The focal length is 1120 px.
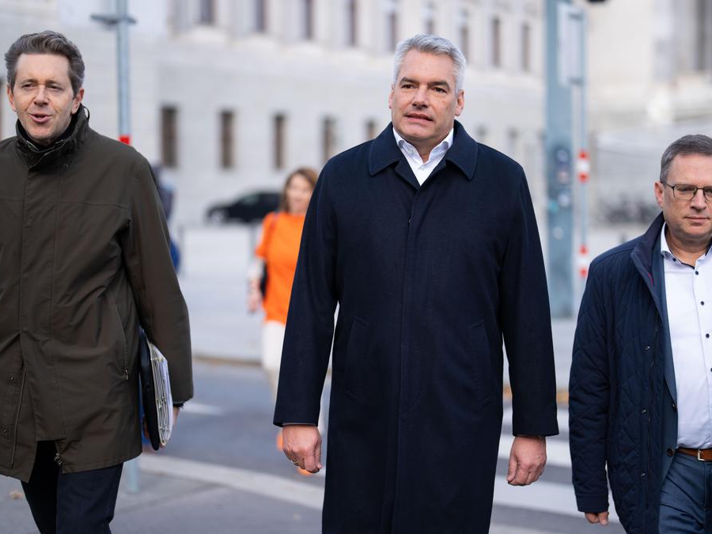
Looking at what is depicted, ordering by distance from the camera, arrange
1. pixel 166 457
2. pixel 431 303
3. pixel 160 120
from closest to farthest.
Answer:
pixel 431 303, pixel 166 457, pixel 160 120

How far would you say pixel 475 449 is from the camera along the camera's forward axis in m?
3.13

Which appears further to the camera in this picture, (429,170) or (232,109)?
(232,109)

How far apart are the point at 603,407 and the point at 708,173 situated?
762mm

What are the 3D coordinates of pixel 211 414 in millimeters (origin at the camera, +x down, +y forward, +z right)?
(1133, 8684, -1111)

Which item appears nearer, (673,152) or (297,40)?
(673,152)

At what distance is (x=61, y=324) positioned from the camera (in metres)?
3.37

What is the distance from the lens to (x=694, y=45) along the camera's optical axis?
69.0 metres

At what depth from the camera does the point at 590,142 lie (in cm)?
5578

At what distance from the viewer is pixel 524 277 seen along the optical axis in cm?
319

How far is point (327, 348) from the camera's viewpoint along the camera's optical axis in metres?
3.26

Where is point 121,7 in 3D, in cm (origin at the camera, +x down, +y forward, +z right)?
(-142, 618, -128)

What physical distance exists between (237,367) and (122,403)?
25.6 feet

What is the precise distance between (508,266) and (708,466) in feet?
2.77

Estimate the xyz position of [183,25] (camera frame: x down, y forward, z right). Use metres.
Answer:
(-9.43, 44.09, -6.72)

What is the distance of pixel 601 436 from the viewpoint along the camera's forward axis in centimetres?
336

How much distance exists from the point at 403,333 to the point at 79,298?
1.01 metres

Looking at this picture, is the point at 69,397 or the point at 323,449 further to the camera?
the point at 323,449

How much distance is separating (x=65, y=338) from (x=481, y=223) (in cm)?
129

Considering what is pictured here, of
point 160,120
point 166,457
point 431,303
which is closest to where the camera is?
point 431,303

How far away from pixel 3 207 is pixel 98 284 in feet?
1.21

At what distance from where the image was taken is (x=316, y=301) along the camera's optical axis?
324 cm

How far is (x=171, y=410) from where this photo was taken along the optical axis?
3.55 meters
